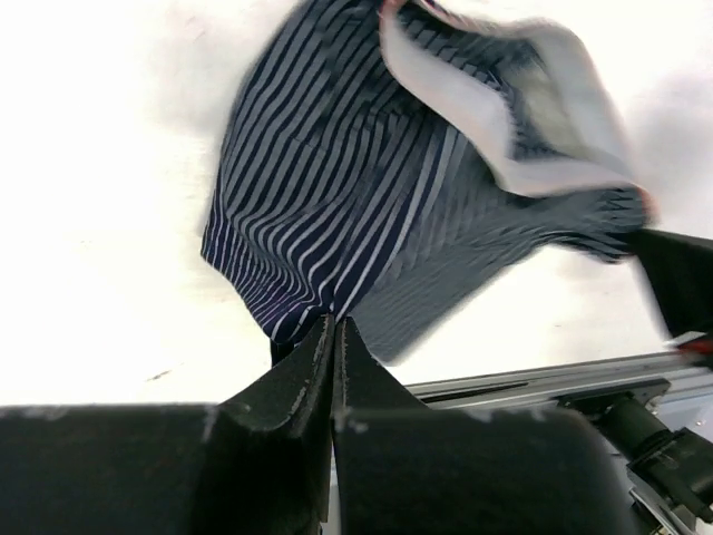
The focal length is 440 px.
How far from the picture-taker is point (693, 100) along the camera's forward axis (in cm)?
33.3

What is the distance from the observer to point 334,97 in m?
0.22

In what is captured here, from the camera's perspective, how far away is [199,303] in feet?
0.91

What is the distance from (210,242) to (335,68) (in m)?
0.12

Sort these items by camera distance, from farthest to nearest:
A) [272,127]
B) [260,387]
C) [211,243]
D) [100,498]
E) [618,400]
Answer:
[618,400]
[211,243]
[272,127]
[260,387]
[100,498]

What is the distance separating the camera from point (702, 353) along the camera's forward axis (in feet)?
0.85

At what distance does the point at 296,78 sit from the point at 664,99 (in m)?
0.28

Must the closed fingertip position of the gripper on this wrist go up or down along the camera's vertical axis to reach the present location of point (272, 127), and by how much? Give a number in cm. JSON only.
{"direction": "up", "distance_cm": 9.1}

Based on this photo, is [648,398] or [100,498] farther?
[648,398]

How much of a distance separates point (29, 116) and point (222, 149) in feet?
0.28

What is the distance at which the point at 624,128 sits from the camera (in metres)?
0.32

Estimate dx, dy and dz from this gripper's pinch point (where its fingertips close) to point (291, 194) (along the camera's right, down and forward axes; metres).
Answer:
(-0.028, -0.058, 0.082)

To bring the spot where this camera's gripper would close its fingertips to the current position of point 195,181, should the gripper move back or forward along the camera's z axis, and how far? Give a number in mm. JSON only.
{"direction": "forward", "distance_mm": 88}

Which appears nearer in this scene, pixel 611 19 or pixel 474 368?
pixel 611 19

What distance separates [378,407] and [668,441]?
56.4 centimetres

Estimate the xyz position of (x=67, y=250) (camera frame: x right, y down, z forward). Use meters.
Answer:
(-0.154, -0.012, 0.232)

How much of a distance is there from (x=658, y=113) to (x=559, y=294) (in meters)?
0.17

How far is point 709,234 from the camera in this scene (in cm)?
43.8

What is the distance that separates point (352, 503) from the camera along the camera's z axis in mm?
30

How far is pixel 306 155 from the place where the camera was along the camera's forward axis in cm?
23.0

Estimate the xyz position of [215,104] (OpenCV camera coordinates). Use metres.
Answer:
(-0.070, -0.085, 0.220)

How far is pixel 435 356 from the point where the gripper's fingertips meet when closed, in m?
0.26

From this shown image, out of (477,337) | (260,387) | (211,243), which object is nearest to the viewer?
(260,387)

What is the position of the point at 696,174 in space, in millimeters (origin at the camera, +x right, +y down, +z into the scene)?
(301, -86, 381)

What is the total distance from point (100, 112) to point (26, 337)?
0.14 metres

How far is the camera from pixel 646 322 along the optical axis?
0.49 metres

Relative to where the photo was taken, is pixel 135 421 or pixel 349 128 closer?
pixel 135 421
